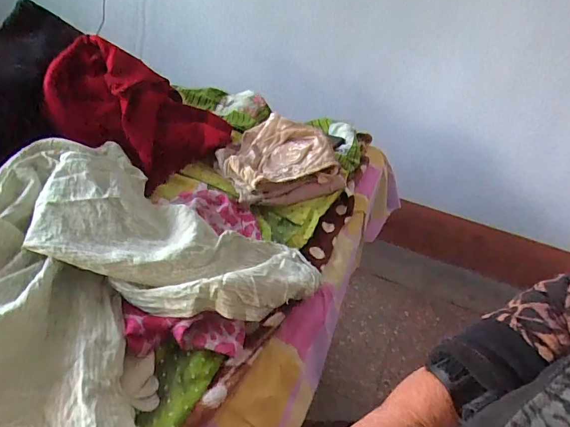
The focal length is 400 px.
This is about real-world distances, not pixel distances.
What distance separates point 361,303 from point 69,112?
95.6 centimetres

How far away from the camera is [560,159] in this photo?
1.284 m

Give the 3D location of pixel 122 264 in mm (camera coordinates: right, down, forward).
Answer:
(-177, 56, 436)

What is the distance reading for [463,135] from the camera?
48.20 inches

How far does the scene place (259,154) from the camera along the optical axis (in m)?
0.739

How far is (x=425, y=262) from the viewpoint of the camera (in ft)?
4.757

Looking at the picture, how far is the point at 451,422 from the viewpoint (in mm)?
304

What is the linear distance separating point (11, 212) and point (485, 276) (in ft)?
4.698

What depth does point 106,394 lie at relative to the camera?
0.352 meters

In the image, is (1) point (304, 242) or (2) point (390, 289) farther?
(2) point (390, 289)

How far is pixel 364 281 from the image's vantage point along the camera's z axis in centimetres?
134.0

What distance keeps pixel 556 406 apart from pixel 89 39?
34.15 inches

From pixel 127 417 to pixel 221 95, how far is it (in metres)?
0.806

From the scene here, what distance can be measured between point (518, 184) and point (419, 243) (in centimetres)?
37.6

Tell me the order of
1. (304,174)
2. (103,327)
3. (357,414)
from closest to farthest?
(103,327)
(304,174)
(357,414)

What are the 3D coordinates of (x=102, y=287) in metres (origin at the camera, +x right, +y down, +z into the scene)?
(-0.201, 0.082, 0.439)

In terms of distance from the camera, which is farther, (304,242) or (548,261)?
(548,261)

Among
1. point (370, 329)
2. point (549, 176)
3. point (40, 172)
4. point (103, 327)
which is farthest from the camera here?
point (549, 176)

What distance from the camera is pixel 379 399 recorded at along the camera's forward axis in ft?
3.422

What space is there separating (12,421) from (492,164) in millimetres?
1372

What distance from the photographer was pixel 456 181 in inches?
53.96

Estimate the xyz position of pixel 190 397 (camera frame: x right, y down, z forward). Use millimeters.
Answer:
(-91, 178, 388)
